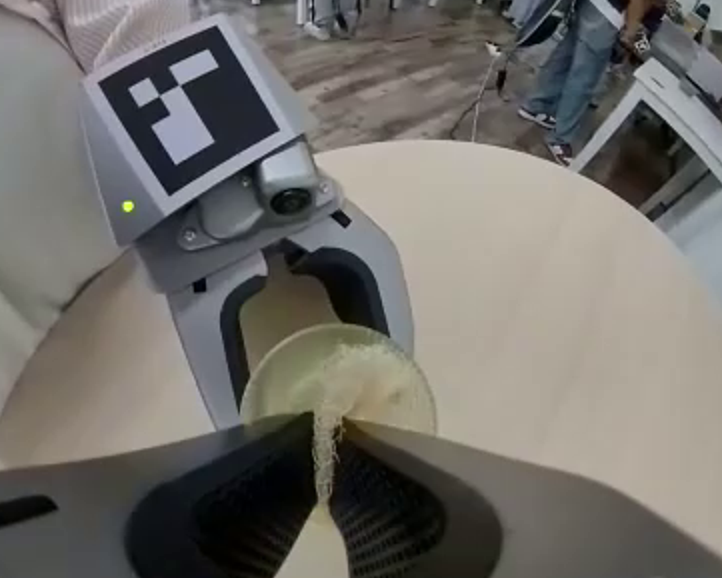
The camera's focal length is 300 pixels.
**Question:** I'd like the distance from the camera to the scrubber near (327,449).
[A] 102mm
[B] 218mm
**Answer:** [A]

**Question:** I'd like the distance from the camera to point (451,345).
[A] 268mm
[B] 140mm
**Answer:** [A]

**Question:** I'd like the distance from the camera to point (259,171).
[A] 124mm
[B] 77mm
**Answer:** [A]

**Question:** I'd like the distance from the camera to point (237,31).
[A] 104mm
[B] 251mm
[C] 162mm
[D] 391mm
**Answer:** [A]

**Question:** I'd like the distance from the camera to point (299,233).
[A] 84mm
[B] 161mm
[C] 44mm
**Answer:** [B]

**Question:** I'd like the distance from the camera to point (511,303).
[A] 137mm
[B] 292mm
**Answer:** [B]

